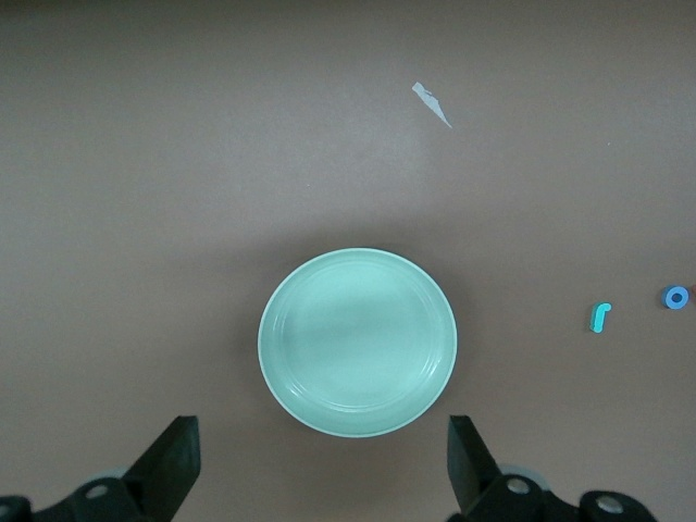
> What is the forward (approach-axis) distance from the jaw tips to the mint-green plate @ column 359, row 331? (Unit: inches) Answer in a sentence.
Counting only the direction the gripper points, the mint-green plate @ column 359, row 331 is ahead of the jaw tips by 10.8in.
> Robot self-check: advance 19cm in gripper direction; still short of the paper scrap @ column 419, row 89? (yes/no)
yes
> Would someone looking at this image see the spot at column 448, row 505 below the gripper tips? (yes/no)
Yes.
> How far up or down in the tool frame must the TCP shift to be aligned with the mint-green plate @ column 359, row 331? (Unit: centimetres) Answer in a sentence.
The gripper's vertical error to the mint-green plate @ column 359, row 331, expressed in its own frame, is 3.0cm down.
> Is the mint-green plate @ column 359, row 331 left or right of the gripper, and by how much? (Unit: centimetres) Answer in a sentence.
The lateral shift required before the jaws line up with the mint-green plate @ column 359, row 331 is 1.8cm to the right.
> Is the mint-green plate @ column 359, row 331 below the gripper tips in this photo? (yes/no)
No.
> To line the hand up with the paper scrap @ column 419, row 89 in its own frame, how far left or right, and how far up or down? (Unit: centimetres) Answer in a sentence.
The sideways and vertical offset from the gripper's axis to the paper scrap @ column 419, row 89 is 7.5cm to the right and 20.9cm up.
